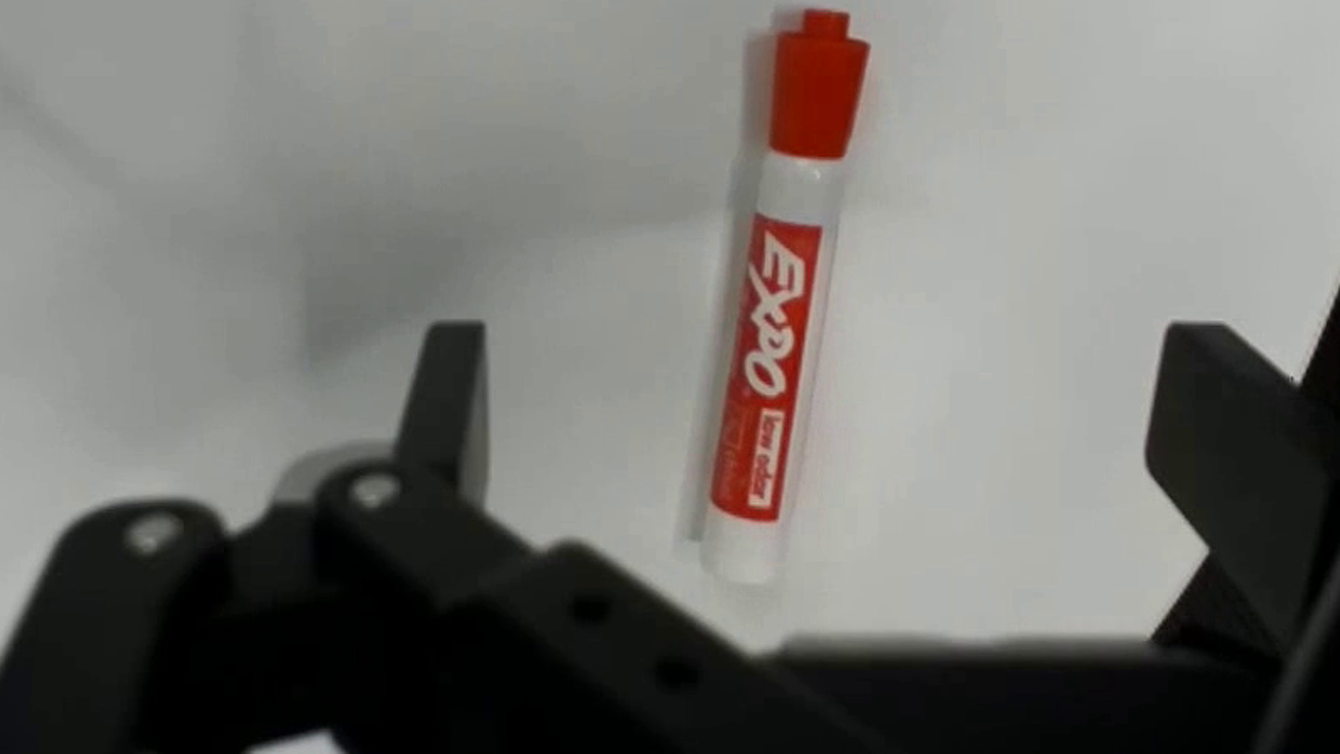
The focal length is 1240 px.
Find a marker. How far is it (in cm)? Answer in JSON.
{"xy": [818, 49], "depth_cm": 24.1}
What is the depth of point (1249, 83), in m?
0.263
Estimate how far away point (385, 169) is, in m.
0.252
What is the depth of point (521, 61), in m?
0.248
